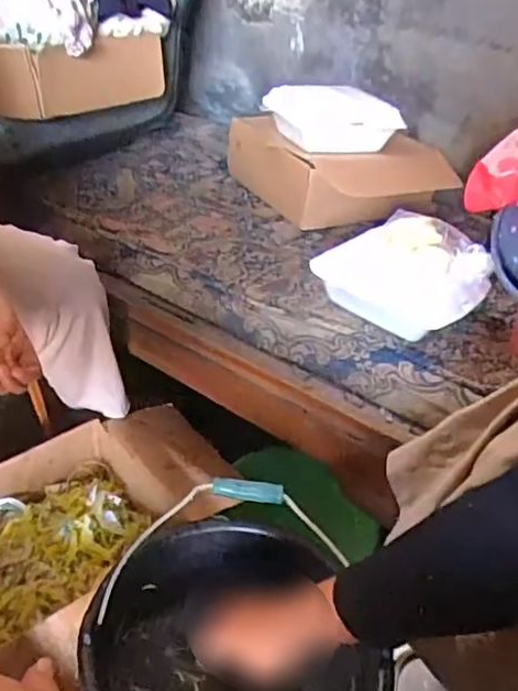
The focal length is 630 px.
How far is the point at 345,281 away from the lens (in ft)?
2.44

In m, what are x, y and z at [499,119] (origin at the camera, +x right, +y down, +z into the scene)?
(0.384, -0.361, 1.027)

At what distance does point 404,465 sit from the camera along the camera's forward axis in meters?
0.66

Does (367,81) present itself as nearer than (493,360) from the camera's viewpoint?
No

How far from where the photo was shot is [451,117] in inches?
41.41

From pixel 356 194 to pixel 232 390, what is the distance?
0.33 m

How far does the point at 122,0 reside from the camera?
2.937ft

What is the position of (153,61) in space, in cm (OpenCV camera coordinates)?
(-16.2, -43.4, 95.6)

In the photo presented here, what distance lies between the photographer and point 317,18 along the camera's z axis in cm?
108.7

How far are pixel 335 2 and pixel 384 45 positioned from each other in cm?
10.5

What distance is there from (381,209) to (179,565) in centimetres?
56.5

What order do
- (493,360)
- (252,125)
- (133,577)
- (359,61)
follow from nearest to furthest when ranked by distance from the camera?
(133,577)
(493,360)
(252,125)
(359,61)

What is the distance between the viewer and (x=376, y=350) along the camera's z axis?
730mm

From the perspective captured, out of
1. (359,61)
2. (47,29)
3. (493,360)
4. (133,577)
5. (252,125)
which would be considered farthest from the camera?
(359,61)

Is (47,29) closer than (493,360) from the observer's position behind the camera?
No

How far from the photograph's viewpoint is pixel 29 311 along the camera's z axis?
71.2cm

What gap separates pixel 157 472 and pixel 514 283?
1.819 ft

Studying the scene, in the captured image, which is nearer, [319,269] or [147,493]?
[319,269]

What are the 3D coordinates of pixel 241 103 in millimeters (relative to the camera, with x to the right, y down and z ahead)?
(-36, -488, 1275)

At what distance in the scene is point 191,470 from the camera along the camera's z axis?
85.7 centimetres

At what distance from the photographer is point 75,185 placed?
975 millimetres

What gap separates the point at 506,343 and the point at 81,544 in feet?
1.96

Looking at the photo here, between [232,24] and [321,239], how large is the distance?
51.5cm
